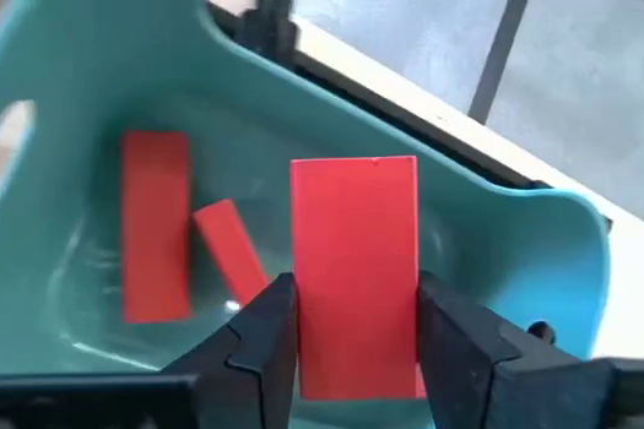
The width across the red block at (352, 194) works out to 1.1 in.
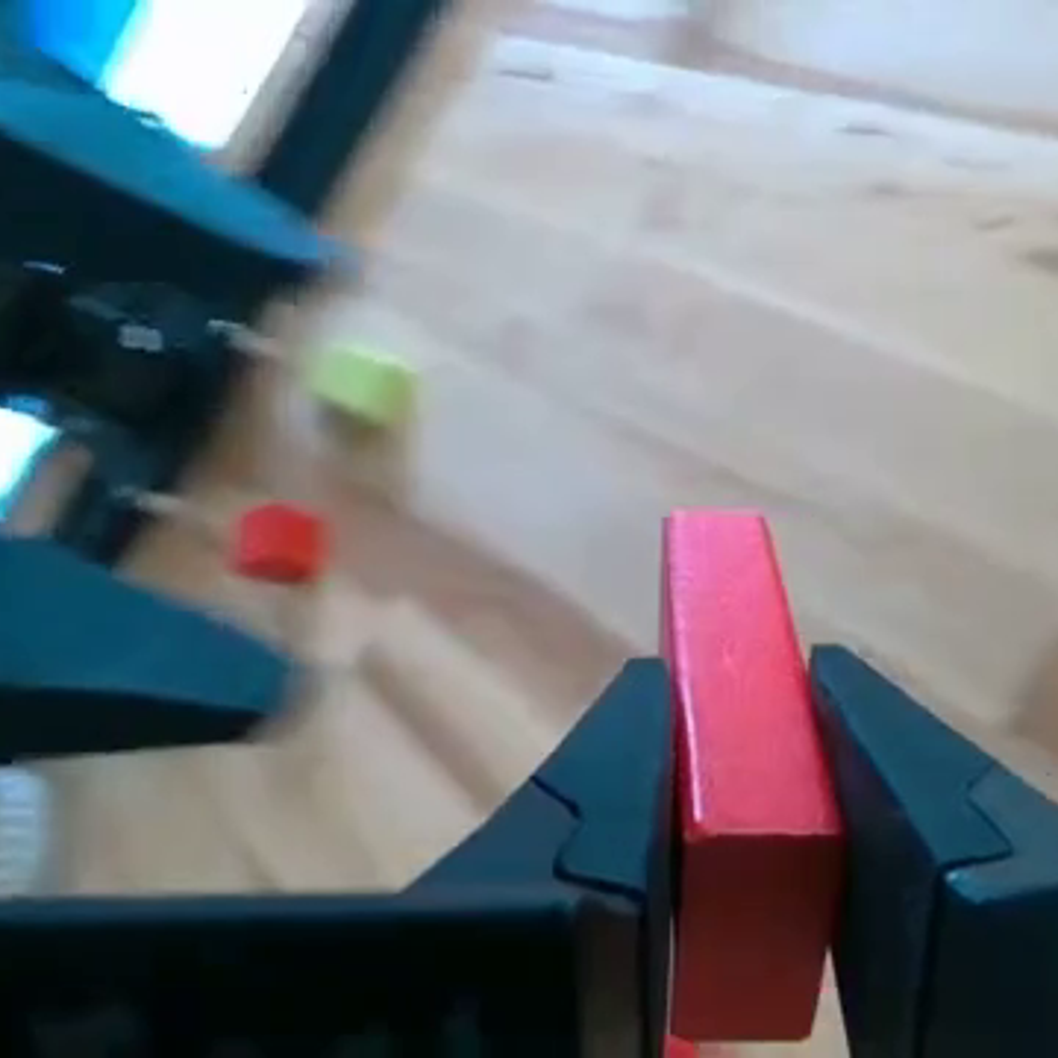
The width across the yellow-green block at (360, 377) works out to 1.4 in.
